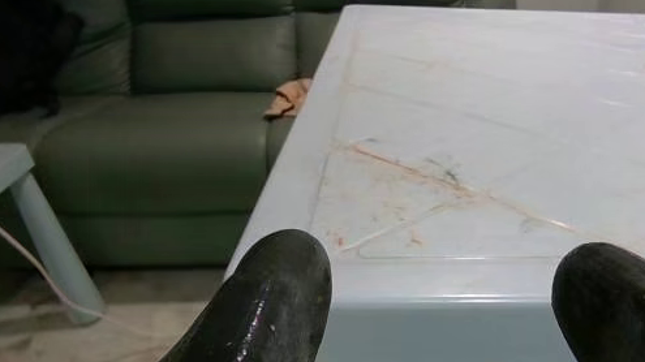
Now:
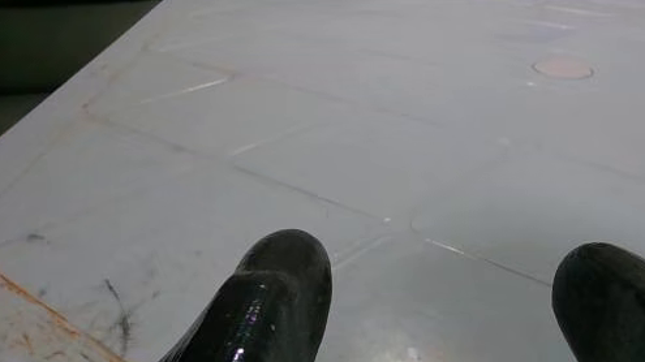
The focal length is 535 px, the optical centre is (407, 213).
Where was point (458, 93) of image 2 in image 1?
[591, 80]
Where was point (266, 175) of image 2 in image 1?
[485, 119]
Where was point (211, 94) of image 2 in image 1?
[419, 76]
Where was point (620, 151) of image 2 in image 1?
out of view
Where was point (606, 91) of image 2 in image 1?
out of view
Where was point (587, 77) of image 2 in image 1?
out of view
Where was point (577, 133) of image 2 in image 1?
out of view
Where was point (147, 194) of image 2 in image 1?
[420, 125]
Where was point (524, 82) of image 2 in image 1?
[638, 76]
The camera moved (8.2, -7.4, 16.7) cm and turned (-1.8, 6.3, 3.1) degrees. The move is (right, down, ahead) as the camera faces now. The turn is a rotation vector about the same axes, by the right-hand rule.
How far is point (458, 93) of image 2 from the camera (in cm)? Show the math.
In image 1: (591, 80)
Lens distortion: small
With the camera's turn undone = (591, 80) rotated by (1.8, -6.3, -3.1) degrees = (521, 58)
Disparity in x = 521 − 458 = 63 px
Pixels from centre = 521 − 407 = 114 px
Depth = (focal length × move right − pixels from centre × move ahead) ÷ disparity = (535 × 8.2 − 114 × 16.7) ÷ 63 = (4387 − 1903.8) ÷ 63 = 2483.2 ÷ 63 = 39.4 cm
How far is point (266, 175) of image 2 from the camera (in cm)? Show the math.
In image 1: (485, 119)
Lens distortion: small
With the camera's turn undone = (485, 119) rotated by (1.8, -6.3, -3.1) degrees = (420, 100)
Disparity in x = 420 − 266 = 154 px
Pixels from centre = 420 − 407 = 13 px
Depth = (focal length × move right − pixels from centre × move ahead) ÷ disparity = (535 × 8.2 − 13 × 16.7) ÷ 154 = (4387 − 217.1) ÷ 154 = 4169.9 ÷ 154 = 27.1 cm
